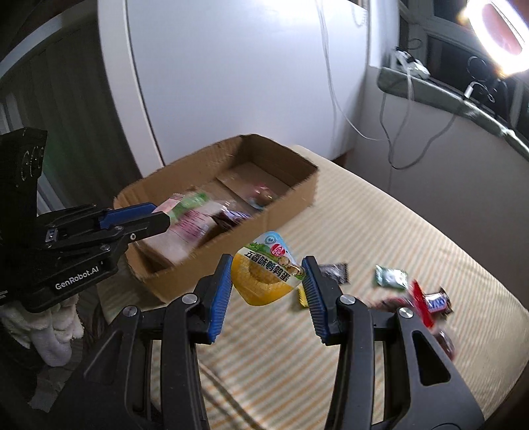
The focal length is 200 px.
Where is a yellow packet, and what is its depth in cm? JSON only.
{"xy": [265, 272], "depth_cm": 10.5}
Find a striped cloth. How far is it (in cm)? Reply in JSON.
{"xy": [267, 373], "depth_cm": 14.4}
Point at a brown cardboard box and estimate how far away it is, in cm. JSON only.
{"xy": [199, 169], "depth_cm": 32.5}
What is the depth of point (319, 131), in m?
0.51
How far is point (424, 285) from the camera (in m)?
0.19
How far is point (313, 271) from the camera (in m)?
0.10
